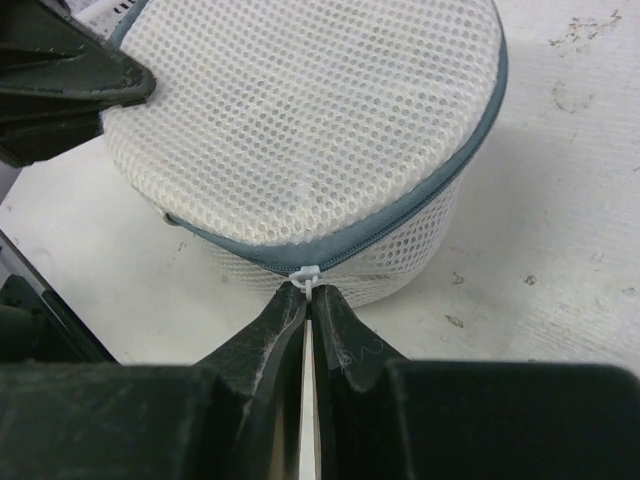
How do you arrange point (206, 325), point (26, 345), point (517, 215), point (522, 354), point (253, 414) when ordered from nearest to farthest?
point (253, 414), point (522, 354), point (517, 215), point (206, 325), point (26, 345)

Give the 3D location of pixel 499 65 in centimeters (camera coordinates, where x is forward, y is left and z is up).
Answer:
(14.9, -6.2, 6.0)

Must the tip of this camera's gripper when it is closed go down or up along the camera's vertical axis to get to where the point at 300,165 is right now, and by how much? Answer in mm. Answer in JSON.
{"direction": "up", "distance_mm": 44}

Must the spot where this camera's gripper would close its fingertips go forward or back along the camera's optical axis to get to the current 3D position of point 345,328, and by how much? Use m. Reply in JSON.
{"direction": "back", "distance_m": 0.050}

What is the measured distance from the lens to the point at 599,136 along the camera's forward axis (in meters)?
0.235

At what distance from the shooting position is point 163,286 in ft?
1.192

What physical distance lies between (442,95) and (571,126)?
5.50 inches

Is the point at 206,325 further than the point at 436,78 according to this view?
Yes

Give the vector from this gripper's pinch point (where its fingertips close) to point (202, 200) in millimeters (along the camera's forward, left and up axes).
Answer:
(3, 37, 32)

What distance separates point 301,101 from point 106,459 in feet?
0.484

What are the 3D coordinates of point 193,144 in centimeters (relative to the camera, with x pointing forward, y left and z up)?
(16.3, 4.8, 3.6)

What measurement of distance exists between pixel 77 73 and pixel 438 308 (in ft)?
0.687

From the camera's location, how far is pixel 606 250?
0.215 metres

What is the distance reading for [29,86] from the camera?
0.565ft

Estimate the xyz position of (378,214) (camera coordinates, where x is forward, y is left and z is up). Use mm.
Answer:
(143, -19, 8)

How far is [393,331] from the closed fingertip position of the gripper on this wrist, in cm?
11.9

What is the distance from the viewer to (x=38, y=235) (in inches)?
19.66

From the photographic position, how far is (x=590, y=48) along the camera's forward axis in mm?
255

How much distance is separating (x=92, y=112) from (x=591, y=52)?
0.892 feet

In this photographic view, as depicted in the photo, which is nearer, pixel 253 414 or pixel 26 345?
pixel 253 414

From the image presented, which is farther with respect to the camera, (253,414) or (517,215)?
(517,215)

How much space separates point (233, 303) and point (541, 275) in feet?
0.669

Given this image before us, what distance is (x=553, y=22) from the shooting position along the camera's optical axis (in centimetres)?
27.2

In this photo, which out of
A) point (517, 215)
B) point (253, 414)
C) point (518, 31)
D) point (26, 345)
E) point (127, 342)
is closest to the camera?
point (253, 414)

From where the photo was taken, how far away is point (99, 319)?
1.279 feet

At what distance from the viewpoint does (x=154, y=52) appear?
0.597 feet

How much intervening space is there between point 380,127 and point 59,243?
44.6 centimetres
